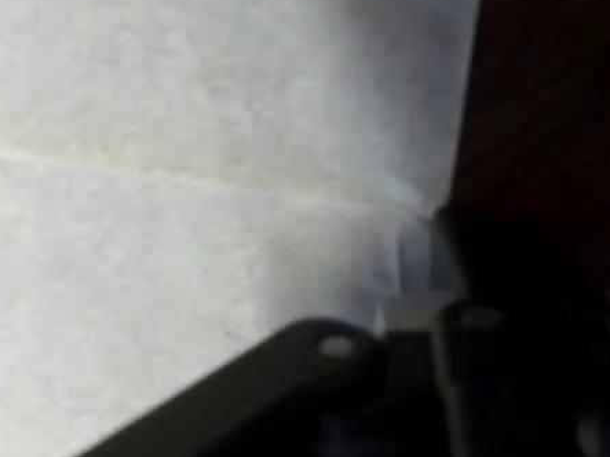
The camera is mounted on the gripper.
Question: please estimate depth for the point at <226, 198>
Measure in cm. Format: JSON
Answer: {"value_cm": 17.4}

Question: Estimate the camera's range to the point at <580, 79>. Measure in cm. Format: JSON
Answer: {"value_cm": 15.4}

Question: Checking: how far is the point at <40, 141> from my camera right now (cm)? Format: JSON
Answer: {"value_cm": 17.6}

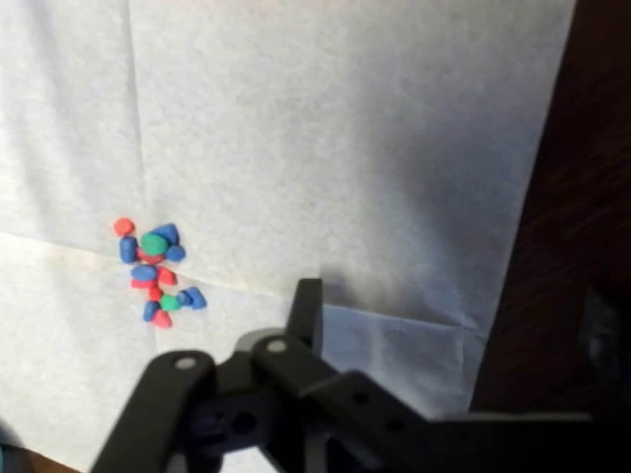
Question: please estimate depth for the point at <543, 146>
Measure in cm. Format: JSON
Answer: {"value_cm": 13.9}

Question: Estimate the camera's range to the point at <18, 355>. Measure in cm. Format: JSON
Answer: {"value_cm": 23.1}

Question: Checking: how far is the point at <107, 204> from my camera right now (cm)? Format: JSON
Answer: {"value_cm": 18.6}

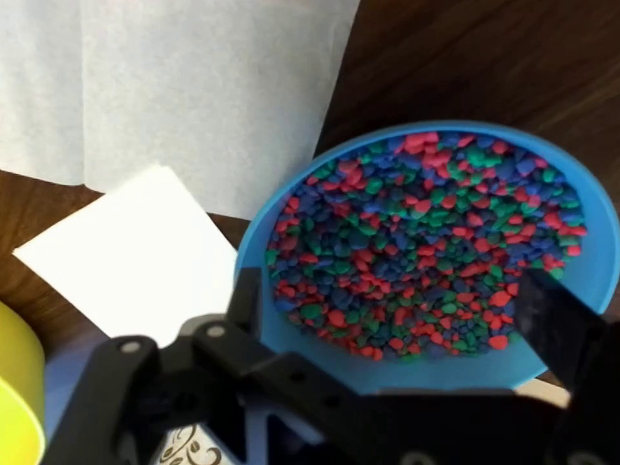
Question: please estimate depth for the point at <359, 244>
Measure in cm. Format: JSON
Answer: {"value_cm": 24.0}

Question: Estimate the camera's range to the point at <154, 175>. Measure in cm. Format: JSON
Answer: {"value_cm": 25.8}

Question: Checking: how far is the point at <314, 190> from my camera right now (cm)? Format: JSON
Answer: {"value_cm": 22.2}

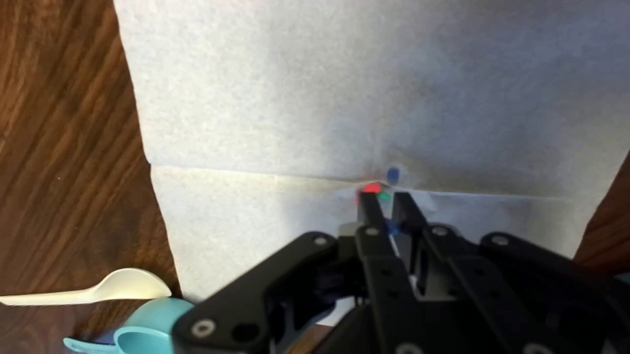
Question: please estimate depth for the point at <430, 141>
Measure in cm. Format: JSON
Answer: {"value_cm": 17.9}

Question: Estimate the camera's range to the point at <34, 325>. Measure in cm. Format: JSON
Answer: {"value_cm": 28.7}

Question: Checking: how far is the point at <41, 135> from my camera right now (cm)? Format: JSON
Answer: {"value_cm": 19.5}

